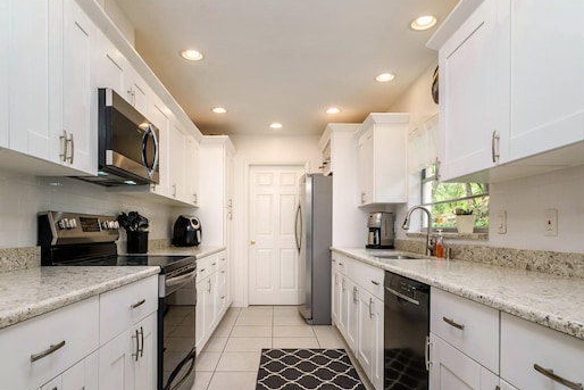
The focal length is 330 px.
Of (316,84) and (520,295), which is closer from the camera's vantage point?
(520,295)

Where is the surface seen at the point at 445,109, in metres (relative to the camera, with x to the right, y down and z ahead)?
(0.87, -0.48, 1.85)

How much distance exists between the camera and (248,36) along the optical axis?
245 centimetres

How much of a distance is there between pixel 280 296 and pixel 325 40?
139 inches

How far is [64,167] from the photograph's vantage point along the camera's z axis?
148 centimetres

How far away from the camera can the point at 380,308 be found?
201 centimetres

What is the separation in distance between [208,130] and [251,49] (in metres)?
2.33

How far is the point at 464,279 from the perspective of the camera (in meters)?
1.31

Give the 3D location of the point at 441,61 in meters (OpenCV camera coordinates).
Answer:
(0.87, -0.76, 1.91)

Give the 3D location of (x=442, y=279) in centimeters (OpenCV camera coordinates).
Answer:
(61, 34, 130)

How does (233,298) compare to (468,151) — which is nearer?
(468,151)

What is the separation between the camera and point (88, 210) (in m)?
2.13

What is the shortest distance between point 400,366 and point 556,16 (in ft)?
5.30

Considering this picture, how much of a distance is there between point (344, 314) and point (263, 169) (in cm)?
260

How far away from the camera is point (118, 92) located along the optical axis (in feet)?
6.38

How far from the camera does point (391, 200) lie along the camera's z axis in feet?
10.6

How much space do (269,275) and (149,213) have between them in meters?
2.15

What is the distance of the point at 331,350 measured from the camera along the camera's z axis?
295 cm

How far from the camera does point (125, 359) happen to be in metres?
1.37

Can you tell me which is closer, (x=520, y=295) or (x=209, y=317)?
(x=520, y=295)

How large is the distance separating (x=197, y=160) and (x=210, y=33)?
1765mm

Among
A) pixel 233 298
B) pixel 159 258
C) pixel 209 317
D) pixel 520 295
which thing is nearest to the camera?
pixel 520 295

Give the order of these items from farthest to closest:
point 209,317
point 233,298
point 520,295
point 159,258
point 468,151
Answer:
1. point 233,298
2. point 209,317
3. point 159,258
4. point 468,151
5. point 520,295
